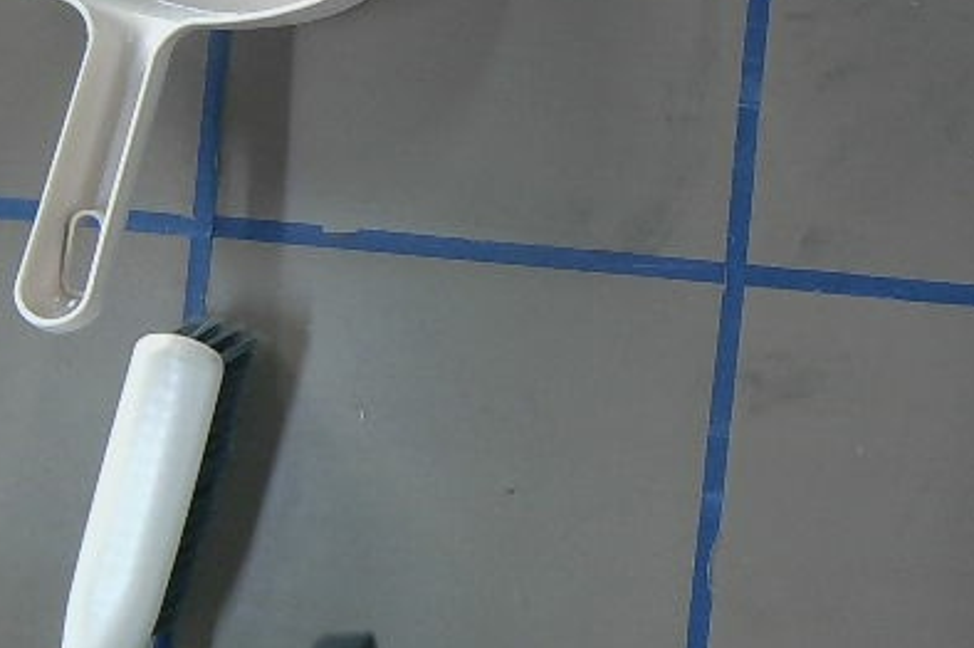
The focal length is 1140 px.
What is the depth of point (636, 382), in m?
0.523
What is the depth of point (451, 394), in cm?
52.3
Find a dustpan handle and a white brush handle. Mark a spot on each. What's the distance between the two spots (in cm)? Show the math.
Dustpan handle: pixel (80, 216), depth ≈ 45.4 cm
White brush handle: pixel (174, 374), depth ≈ 46.5 cm
Difference across the image ≈ 7.2 cm
Depth difference = 46.5 − 45.4 = 1.1 cm
Total distance = √(difference across the image² + depth difference²) = √(7.2² + 1.1²) = 7.3 cm
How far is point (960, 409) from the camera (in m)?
0.524
